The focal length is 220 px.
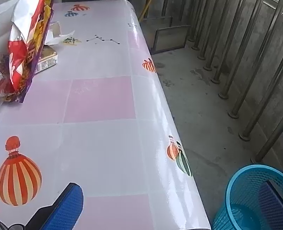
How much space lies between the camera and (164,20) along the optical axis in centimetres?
155.2

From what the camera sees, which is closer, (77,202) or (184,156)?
(77,202)

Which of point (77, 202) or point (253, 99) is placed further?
point (253, 99)

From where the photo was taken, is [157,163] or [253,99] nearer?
[157,163]

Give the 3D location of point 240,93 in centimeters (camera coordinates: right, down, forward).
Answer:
(48.7, -11.2, 98.2)

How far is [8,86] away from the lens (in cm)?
25.9

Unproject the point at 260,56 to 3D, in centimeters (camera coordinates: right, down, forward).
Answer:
(51.0, -26.2, 81.3)

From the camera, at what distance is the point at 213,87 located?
1.22 metres

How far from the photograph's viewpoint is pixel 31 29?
256 mm

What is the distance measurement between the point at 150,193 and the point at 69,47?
34.3cm

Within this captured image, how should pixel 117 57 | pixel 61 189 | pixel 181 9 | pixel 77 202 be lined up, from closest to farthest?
pixel 77 202
pixel 61 189
pixel 117 57
pixel 181 9

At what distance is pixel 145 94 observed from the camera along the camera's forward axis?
317 mm

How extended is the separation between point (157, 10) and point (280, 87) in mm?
1316

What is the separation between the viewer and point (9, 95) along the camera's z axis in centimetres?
27.1

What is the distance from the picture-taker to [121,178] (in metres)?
0.21

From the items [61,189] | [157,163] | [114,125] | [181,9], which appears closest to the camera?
[61,189]

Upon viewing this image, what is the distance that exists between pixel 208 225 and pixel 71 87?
0.27 meters

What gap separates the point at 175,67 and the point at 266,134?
708 millimetres

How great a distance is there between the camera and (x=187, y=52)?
1.53 meters

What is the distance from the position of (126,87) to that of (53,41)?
0.18 metres

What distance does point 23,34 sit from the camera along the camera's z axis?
22.8cm

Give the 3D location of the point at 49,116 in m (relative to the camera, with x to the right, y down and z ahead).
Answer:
(-0.124, 0.001, 0.271)

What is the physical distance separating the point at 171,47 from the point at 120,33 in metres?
1.10
